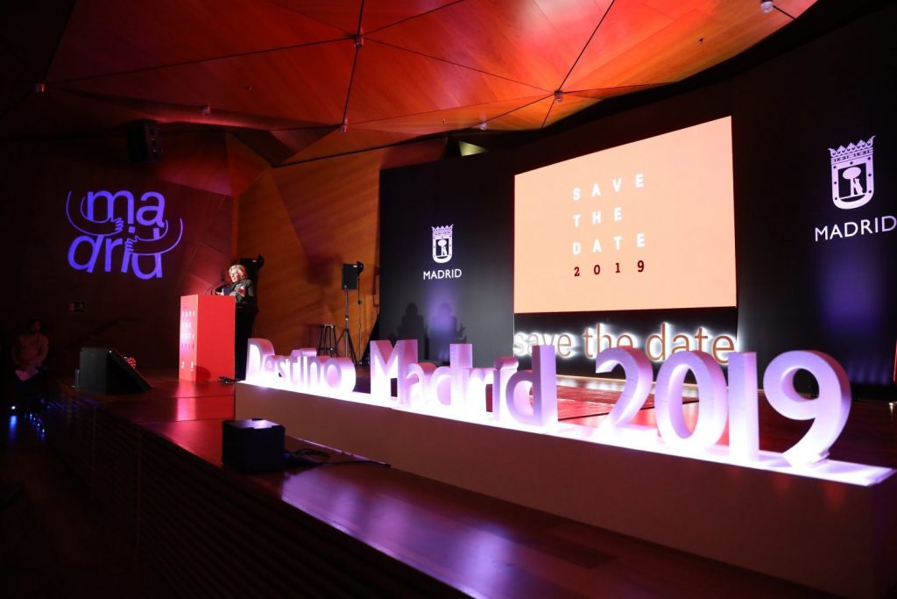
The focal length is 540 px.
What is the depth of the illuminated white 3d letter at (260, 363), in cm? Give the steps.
Edges: (261, 338), (260, 382)
Actual span ≈ 29.4 cm
Apparent span = √((261 − 260)² + (382 − 338)²) = 44 px
Distance from the camera = focal length × actual span / apparent span = 540 × 29.4 / 44 = 360.8 cm
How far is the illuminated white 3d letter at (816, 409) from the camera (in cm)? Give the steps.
Edges: (806, 350), (806, 467)
Actual span ≈ 27.5 cm
Apparent span = 467 − 350 = 117 px
Distance from the camera = focal length × actual span / apparent span = 540 × 27.5 / 117 = 126.9 cm
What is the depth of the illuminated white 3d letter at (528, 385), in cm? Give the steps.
Edges: (535, 345), (537, 426)
Actual span ≈ 27.0 cm
Apparent span = √((537 − 535)² + (426 − 345)²) = 81 px
Distance from the camera = focal length × actual span / apparent span = 540 × 27.0 / 81 = 180.0 cm
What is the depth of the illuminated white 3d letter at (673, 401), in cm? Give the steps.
Edges: (691, 351), (691, 449)
Actual span ≈ 26.2 cm
Apparent span = 449 − 351 = 98 px
Distance from the camera = focal length × actual span / apparent span = 540 × 26.2 / 98 = 144.4 cm
